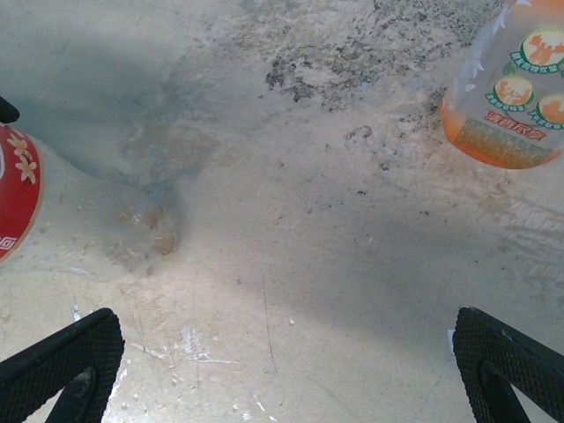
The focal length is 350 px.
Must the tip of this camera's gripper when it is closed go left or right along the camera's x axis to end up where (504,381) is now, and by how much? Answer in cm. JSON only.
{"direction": "right", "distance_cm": 5.0}

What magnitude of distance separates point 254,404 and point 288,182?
146 mm

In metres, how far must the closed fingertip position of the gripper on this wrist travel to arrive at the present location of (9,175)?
0.115

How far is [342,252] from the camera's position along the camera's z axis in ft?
0.756

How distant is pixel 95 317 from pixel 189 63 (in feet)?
0.889

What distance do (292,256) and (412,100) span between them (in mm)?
150

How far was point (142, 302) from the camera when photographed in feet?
0.777

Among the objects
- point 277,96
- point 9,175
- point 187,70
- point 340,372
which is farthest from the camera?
point 187,70

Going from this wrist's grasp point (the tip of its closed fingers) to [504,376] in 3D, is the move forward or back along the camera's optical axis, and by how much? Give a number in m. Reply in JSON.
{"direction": "back", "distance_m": 0.021}

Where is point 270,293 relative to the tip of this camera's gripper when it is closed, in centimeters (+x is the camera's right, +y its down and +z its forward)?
(-0.9, 2.2, 13.2)

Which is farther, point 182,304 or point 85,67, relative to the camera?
point 85,67

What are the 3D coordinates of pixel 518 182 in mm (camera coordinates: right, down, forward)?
(159, -18, 230)

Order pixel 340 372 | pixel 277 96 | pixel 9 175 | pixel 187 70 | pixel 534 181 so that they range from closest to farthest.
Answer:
pixel 9 175
pixel 340 372
pixel 534 181
pixel 277 96
pixel 187 70

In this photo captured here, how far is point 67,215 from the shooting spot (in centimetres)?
15.4

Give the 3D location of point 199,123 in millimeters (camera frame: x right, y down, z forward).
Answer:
(-67, -70, 281)

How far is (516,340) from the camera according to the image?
71mm

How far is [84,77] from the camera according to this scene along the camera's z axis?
0.315 metres

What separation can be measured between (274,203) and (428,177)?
0.109 metres

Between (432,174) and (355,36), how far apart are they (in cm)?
13.7

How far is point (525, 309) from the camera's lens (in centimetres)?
20.5

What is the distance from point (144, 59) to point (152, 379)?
10.47 inches

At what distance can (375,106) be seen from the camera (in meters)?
0.264

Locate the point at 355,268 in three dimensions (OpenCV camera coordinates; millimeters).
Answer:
(48, 38, 226)

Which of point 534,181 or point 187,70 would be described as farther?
point 187,70

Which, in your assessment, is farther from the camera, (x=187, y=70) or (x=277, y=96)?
(x=187, y=70)

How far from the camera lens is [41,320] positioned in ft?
0.794

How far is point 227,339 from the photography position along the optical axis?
221mm
